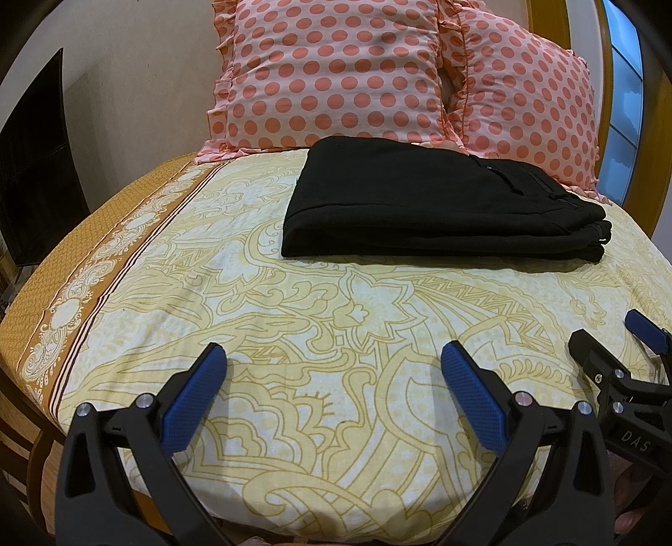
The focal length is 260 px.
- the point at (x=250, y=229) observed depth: 8.0 inches
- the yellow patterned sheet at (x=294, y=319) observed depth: 5.2 inches
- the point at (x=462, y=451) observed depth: 3.0 inches
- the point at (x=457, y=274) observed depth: 6.2 inches
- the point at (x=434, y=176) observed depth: 9.0 inches
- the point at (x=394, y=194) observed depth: 7.7 inches
